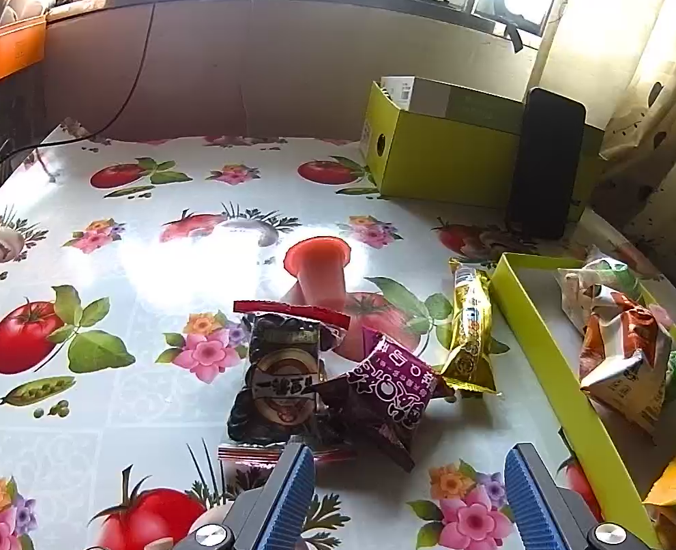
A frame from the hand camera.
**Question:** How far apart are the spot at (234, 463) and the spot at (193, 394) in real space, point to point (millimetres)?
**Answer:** I'd say 49 millimetres.

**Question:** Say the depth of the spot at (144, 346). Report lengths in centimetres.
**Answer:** It's about 23.7 centimetres away.

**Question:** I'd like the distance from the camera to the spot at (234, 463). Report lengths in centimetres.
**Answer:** The depth is 18.4 centimetres.

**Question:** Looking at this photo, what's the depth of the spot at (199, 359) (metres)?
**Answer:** Approximately 0.235 metres.

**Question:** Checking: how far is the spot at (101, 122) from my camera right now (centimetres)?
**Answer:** Close to 57.8 centimetres.

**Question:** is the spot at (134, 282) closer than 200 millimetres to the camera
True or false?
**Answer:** False

